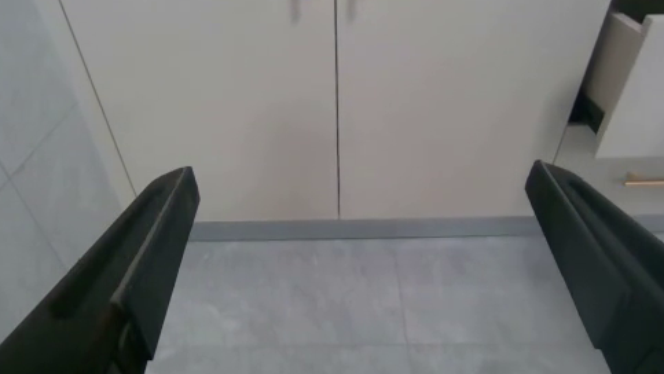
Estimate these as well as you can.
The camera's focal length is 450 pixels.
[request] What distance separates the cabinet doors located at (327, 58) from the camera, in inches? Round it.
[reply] I'd estimate 29 in.
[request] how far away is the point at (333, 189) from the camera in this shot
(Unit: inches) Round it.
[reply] Maybe 36 in.
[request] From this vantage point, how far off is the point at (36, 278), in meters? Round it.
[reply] I'd estimate 0.64 m.
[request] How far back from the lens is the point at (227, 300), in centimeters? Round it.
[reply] The depth is 93 cm.
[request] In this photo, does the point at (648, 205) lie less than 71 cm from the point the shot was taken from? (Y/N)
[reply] N
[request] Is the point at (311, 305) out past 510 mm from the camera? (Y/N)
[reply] Y
